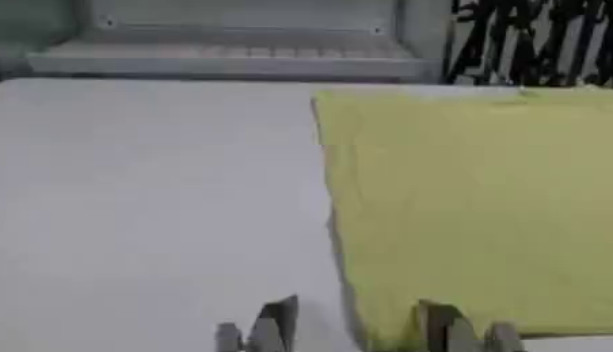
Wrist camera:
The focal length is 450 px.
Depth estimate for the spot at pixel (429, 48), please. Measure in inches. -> 41.5 inches
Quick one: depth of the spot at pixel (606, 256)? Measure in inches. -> 10.9 inches
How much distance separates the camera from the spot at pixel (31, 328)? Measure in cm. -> 22.4 centimetres
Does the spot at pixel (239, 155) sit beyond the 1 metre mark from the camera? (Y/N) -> N
